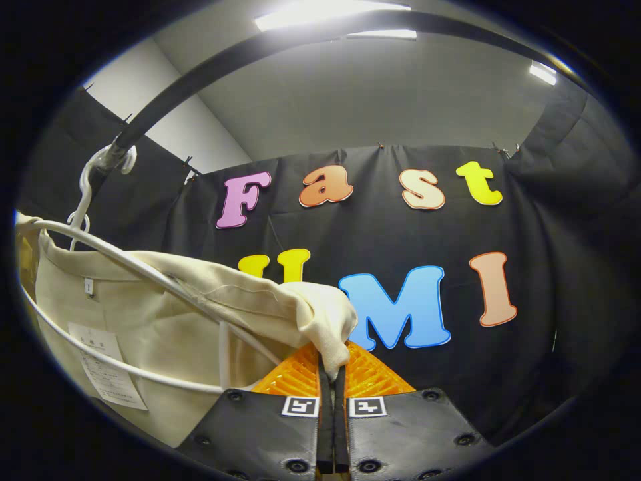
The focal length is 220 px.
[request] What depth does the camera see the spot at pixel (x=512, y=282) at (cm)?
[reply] 49.5
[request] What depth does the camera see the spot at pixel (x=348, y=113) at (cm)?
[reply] 199.5
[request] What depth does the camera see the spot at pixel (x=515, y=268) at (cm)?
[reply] 50.9
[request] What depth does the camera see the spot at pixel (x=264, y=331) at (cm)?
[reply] 12.8
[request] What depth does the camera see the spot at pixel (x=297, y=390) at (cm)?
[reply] 7.4
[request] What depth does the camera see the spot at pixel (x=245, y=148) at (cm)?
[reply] 258.7
